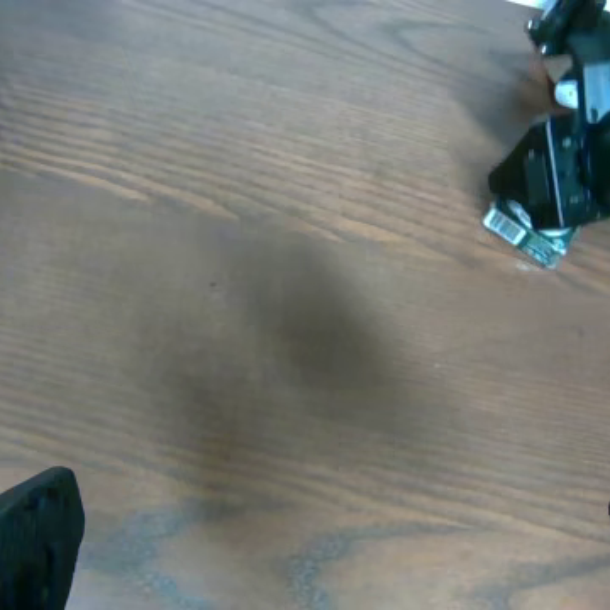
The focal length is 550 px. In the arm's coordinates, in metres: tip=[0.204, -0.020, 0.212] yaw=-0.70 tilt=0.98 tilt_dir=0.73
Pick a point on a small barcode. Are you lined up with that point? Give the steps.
Small barcode: at (499, 222)
Going straight down, the gripper lands at: (253, 572)
Gap right in the picture ≈ 0.164 m
Gap up in the picture ≈ 0.243 m
Picture right, in the arm's axes = (cos(yaw), sin(yaw)) = (cos(-0.70), sin(-0.70)) = (0.765, -0.644)
Picture up, in the arm's axes = (-sin(yaw), cos(yaw)) = (0.644, 0.765)
Move = gap right × picture right + gap up × picture up = 0.164 × (0.765, -0.644) + 0.243 × (0.644, 0.765) = (0.282, 0.080) m
Target = tip + move = (0.204, -0.020) + (0.282, 0.080) = (0.486, 0.060) m
Length of the move = √(0.282² + 0.080²) = 0.293 m
Lined up (within 0.02 m)? 0.293 ≥ 0.02, so no
